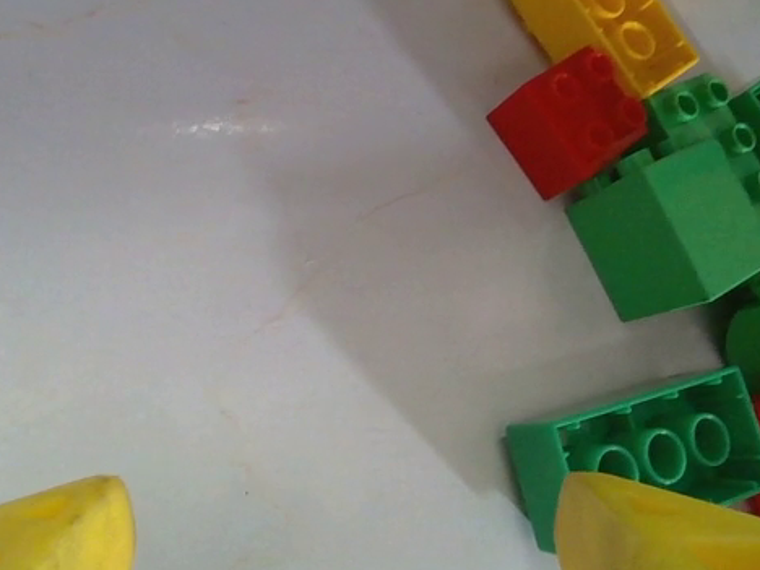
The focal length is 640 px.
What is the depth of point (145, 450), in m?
0.14
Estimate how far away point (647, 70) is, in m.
0.19
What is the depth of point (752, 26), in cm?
24.8
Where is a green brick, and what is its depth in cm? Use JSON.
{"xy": [642, 450], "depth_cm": 15.6}
